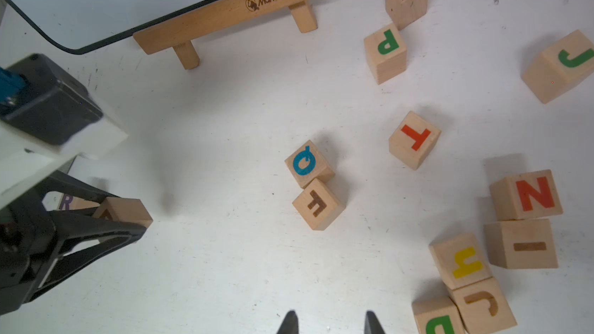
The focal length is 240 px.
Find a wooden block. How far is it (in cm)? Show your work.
Pixel: (563, 64)
Edge pixels: (548, 47), (577, 84)
Apparent size = √((577 - 548)² + (84 - 47)²) = 47 px
Actual size ≈ 3.2 cm
Distance from the camera = focal length × actual size / apparent size = 240 × 3.2 / 47 = 16.3 cm
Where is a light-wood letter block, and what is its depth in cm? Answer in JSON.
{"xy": [436, 313], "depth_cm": 16.3}
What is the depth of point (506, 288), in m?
0.181
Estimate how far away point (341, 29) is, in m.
0.256
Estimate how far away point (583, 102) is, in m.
0.189
